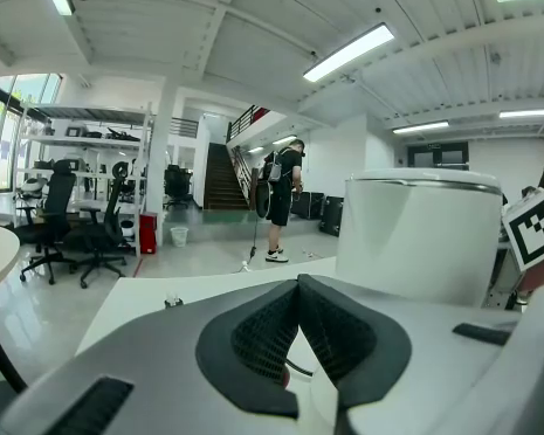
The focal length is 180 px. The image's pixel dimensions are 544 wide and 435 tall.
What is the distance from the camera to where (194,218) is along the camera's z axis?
3.279 metres

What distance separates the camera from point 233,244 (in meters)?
2.906

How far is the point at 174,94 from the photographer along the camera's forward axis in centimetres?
215.5

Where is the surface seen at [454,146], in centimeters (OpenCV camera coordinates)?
(474.4, -172.9, 294.5)

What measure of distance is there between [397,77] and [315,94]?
139.6 centimetres

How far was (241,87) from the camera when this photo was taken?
256.3cm

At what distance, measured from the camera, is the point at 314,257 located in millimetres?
2564

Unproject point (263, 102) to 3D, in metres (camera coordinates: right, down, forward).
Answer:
(-0.194, -2.091, 2.821)

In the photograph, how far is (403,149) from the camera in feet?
12.487

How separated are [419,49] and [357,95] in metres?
1.419

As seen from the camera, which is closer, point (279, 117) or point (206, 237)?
point (206, 237)

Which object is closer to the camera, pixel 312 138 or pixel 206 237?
pixel 206 237

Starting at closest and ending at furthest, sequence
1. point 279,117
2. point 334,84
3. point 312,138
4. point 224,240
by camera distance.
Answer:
point 334,84 → point 224,240 → point 279,117 → point 312,138

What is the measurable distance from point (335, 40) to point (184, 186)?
4601 mm

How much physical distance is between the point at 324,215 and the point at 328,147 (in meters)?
1.664

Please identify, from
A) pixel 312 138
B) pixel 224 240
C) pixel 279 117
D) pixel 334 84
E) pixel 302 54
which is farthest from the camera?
pixel 312 138

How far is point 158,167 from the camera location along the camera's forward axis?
2.346m

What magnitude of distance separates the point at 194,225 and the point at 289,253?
1.577 metres

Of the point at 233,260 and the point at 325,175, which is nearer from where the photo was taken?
the point at 233,260

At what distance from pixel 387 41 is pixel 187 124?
5823 millimetres

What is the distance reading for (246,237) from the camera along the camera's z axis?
3.231 m

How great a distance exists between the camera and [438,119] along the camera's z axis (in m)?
2.159

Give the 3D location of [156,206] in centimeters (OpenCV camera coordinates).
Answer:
(-173.1, -12.9, 244.2)
